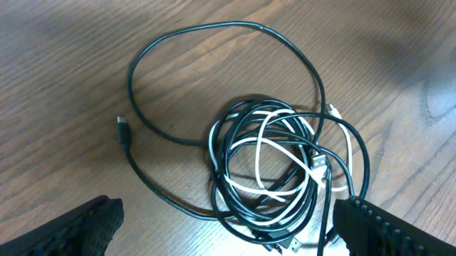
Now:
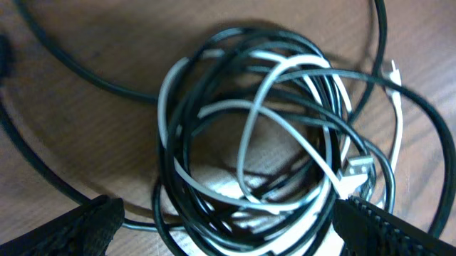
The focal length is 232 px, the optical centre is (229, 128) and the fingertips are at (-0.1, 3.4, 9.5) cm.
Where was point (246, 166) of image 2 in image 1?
[260, 175]
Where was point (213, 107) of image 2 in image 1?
[237, 143]
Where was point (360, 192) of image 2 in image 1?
[325, 176]
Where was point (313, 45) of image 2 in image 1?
[284, 103]
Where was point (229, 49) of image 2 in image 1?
[241, 112]
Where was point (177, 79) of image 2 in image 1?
[216, 131]
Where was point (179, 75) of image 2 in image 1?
[217, 129]
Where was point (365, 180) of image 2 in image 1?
[326, 168]
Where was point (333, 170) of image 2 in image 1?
[308, 166]
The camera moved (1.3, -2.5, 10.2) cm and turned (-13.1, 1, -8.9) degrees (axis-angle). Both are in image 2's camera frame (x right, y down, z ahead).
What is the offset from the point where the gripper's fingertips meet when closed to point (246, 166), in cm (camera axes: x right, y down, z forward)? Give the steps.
In image 1: (260, 175)
Lens distortion: small
Corrected for the turn = (260, 175) rotated by (13.1, -1, 8.9) degrees = (252, 125)
Parallax in y = 125 - 166 = -41 px
Pixels from centre = 125 - 128 = -3 px
Depth = (focal length * move down - pixels from centre * move ahead) / parallax = (232 * (-2.5) - (-3) * 10.2) / (-41) = (-580 - (-30.6)) / (-41) = -549.4 / (-41) = 13.4 cm
Right of the camera = (x - centre x) * depth / focal length = (246 - 229) * 13.4 / 232 = 1.0 cm
Down from the camera = (y - centre y) * depth / focal length = (166 - 128) * 13.4 / 232 = 2.2 cm
From the fingertips = (right, down, depth) - fingertips = (1.0, 2.2, 13.4) - (-0.1, 3.4, 9.5) = (1.1, -1.2, 3.9) cm
Between the fingers? no
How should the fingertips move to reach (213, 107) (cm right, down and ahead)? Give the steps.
In image 1: (237, 143)
Lens distortion: small
Corrected for the turn = (237, 143) rotated by (13.1, -1, 8.9) degrees = (235, 91)
Parallax in x = 235 - 213 = 22 px
Pixels from centre = 235 - 229 = 6 px
Depth = (focal length * move right - pixels from centre * move ahead) / parallax = (232 * 1.3 - 6 * 10.2) / 22 = (301.6 - 61.2) / 22 = 240.4 / 22 = 10.9 cm
Right of the camera = (x - centre x) * depth / focal length = (213 - 229) * 10.9 / 232 = -0.8 cm
Down from the camera = (y - centre y) * depth / focal length = (107 - 128) * 10.9 / 232 = -1.0 cm
From the fingertips = (right, down, depth) - fingertips = (-0.8, -1.0, 10.9) - (-0.1, 3.4, 9.5) = (-0.7, -4.4, 1.4) cm
Between the fingers? no
